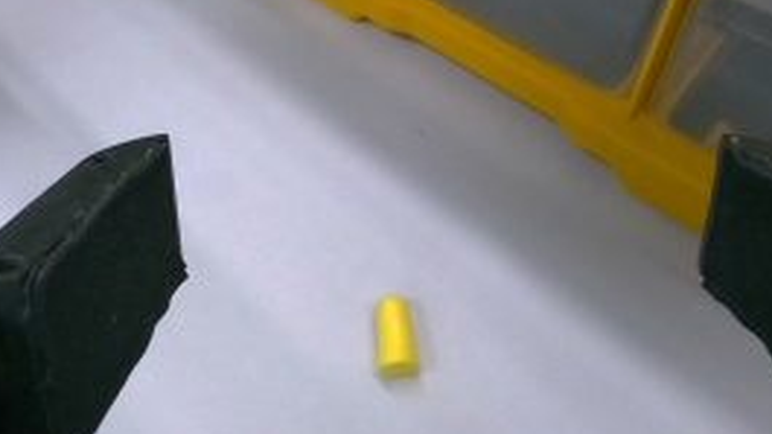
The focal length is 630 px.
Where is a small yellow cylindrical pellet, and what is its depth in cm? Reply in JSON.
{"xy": [394, 336], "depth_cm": 18.6}
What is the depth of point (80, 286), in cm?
7.0
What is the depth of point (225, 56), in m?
0.28
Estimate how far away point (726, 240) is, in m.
0.09
